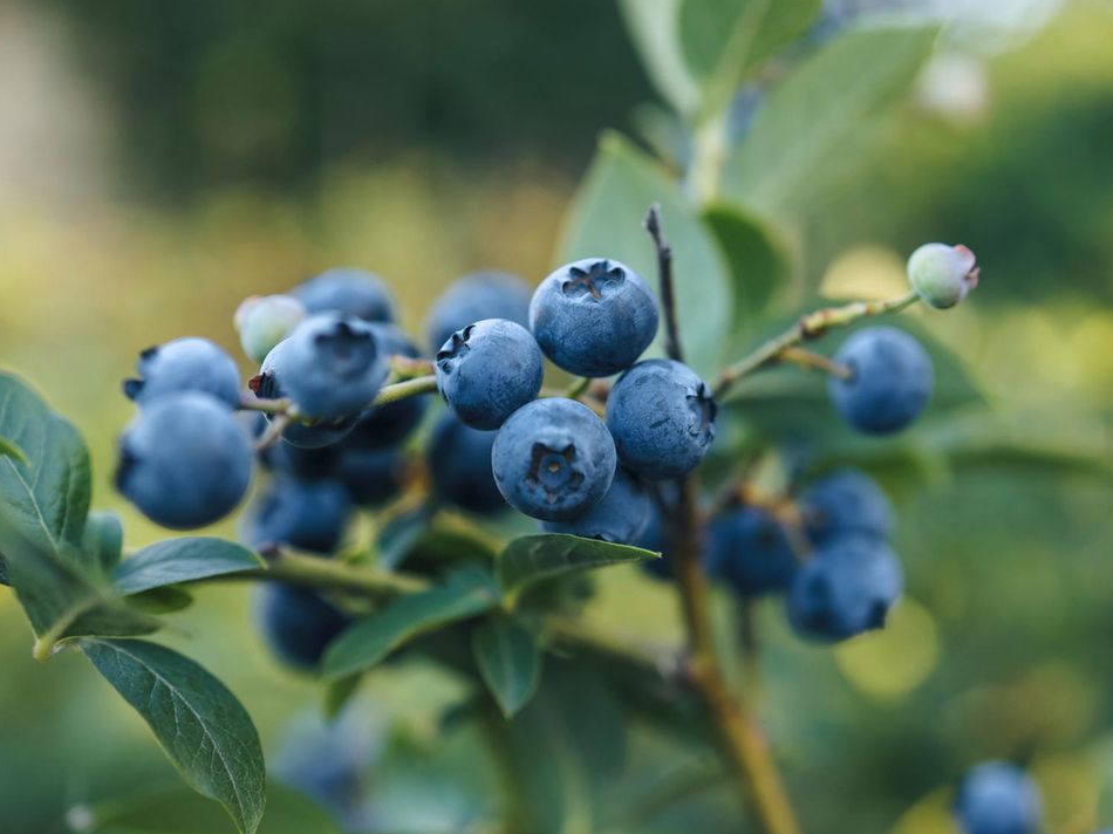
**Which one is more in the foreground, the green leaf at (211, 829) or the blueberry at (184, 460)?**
the blueberry

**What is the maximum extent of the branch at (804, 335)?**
2.8 cm

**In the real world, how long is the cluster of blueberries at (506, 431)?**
9.1 cm

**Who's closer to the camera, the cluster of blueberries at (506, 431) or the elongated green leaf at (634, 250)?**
the cluster of blueberries

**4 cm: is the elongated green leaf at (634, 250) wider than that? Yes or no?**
no

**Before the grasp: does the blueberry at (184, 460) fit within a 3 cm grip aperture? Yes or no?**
yes

